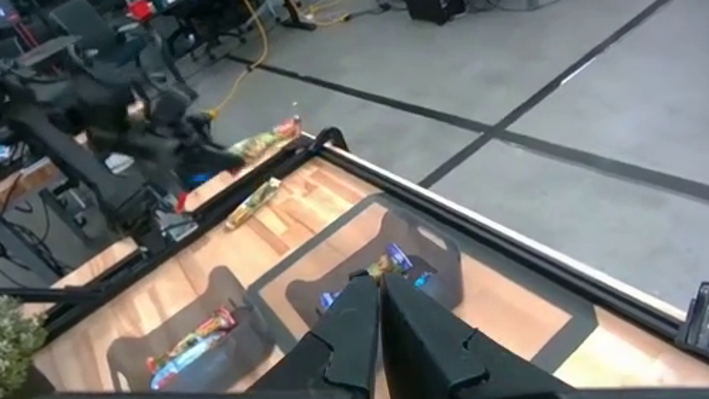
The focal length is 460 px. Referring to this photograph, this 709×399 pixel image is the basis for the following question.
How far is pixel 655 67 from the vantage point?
2.327 metres

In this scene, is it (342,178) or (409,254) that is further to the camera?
(342,178)

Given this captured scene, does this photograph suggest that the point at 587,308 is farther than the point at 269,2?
No

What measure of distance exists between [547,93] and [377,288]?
8.654 ft

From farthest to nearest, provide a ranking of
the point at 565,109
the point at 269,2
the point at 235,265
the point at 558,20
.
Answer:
1. the point at 269,2
2. the point at 558,20
3. the point at 565,109
4. the point at 235,265

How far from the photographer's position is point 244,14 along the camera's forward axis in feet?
17.282

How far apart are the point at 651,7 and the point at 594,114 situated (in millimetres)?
1127

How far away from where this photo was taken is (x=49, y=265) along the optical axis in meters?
1.719

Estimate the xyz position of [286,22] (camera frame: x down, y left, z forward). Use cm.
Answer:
(-199.9, 76.5, 530.5)

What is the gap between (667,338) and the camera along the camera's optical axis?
461 millimetres

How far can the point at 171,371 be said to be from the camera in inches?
23.59

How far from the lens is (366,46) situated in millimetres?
3921

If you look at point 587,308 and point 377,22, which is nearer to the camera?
point 587,308

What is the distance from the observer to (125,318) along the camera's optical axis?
77.6 cm

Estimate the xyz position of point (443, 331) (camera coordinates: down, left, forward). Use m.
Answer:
(0.022, -0.015, 0.076)

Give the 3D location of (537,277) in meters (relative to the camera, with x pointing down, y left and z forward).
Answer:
(0.095, -0.223, 0.569)

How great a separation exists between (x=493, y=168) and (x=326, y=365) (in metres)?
2.167

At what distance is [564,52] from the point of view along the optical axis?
2.741 meters

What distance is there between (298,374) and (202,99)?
459.8cm

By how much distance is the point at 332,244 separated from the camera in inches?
29.39

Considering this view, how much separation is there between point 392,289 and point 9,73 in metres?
0.827

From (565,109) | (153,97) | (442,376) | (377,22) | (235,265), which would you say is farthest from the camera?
(377,22)

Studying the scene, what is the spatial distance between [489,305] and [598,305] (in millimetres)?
118
